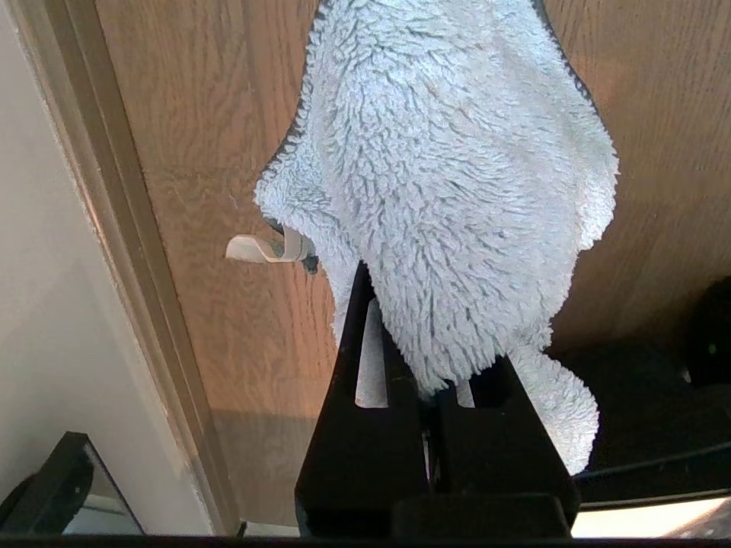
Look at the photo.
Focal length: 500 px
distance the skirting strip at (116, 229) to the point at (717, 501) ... 50.5 cm.
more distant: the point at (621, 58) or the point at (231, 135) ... The point at (231, 135).
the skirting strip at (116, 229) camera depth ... 46.0 cm.
